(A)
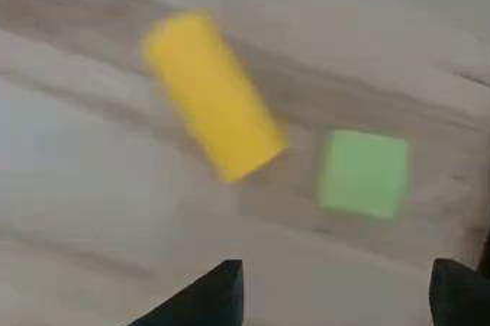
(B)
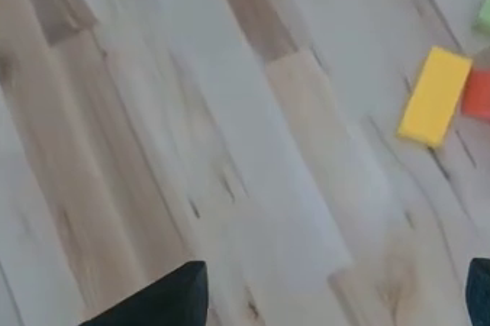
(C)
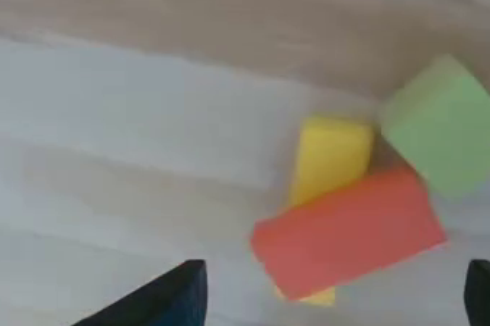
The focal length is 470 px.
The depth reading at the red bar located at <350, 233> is 6 inches.
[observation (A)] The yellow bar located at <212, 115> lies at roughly 7 inches from the camera.
